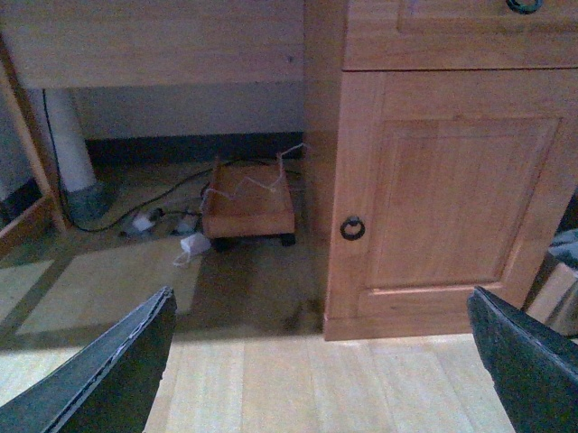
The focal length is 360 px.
- how far the point at (470,238) from the cabinet door at (451,207)
No need to be exact.
- ~7 centimeters
- What's the range from the camera to the point at (405,355)? No need to be exact.
- ~73 centimeters
- Would you say the cabinet door at (451,207) lies more than 30 centimeters from where the camera is? (yes/no)
- yes
- How far back from the lens is the point at (171,409)? No need to be exact.
- ~63 centimeters
- depth of the point at (147,306)
No need to be exact.
- ~9 centimeters
- How far back from the lens is the point at (446,415)? No need to be exact.
- ~62 centimeters
- Along the viewing direction, how far away is the point at (186,391)? No need to be exact.
- ~66 centimeters
- Which is nearer in depth, the point at (470,238) or the point at (77,384)?
- the point at (77,384)
